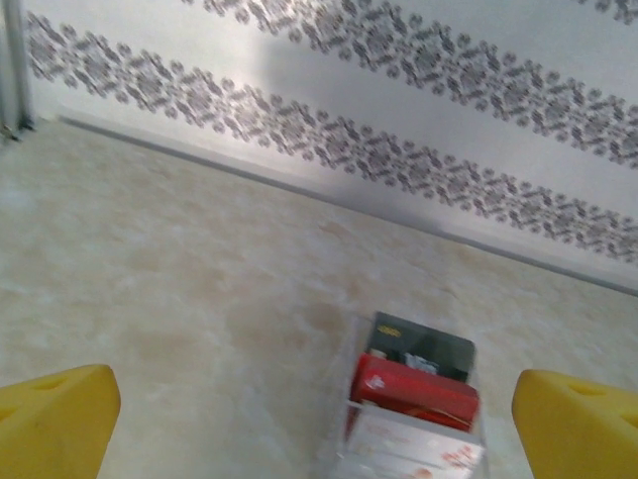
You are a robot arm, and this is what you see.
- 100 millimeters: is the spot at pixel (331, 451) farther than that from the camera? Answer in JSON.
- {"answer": true}
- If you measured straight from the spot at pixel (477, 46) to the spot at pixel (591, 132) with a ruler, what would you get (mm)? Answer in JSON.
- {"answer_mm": 194}
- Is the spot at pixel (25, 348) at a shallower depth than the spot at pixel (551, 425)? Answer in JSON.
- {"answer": false}
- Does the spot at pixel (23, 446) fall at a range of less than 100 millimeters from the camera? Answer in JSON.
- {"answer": true}
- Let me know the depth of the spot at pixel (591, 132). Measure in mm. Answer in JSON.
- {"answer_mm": 506}
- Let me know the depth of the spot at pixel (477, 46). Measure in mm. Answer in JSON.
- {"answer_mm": 447}
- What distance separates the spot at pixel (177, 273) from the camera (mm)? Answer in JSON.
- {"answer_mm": 359}
